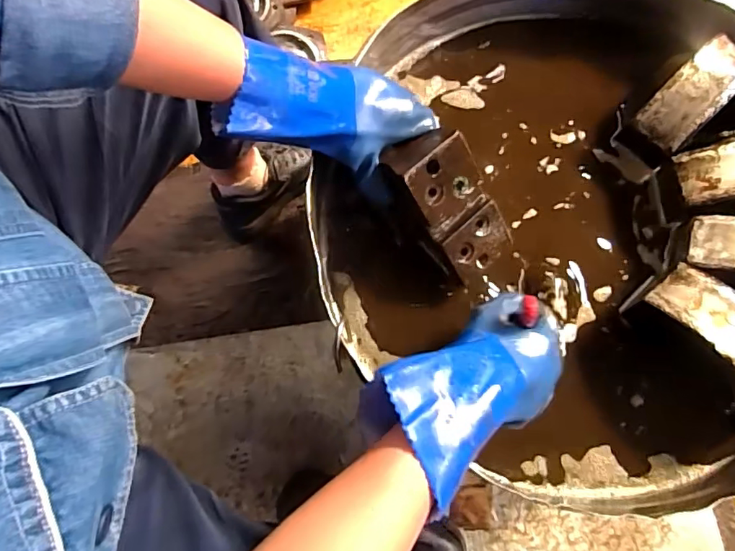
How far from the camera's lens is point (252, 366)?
85.9 centimetres

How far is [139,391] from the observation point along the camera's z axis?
0.868m

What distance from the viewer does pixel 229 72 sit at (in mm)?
383

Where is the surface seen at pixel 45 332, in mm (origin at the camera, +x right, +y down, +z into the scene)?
(-155, 26, 266)

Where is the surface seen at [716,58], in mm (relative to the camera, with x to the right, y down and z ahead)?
(394, -245, 532)

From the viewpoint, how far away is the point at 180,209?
3.105 feet

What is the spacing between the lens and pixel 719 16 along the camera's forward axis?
21.00 inches

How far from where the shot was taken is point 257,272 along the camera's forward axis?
0.905 m

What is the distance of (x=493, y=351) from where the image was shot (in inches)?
16.10

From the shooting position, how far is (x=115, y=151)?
1.591 ft

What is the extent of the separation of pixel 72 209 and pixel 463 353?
14.77 inches

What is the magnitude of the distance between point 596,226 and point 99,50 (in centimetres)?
50.3

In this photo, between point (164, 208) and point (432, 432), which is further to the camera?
point (164, 208)

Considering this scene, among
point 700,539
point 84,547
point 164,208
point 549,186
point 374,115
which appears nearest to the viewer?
point 84,547

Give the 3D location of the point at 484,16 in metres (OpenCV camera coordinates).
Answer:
(0.152, -0.336, 0.628)

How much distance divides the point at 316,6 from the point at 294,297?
63.2 cm

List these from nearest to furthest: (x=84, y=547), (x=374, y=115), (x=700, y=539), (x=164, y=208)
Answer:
1. (x=84, y=547)
2. (x=374, y=115)
3. (x=700, y=539)
4. (x=164, y=208)

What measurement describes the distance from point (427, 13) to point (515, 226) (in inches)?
10.70

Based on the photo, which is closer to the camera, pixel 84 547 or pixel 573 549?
pixel 84 547

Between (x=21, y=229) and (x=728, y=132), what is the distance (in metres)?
0.649

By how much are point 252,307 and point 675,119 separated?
67.5cm

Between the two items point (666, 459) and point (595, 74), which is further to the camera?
point (595, 74)

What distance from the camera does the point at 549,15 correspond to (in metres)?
0.629
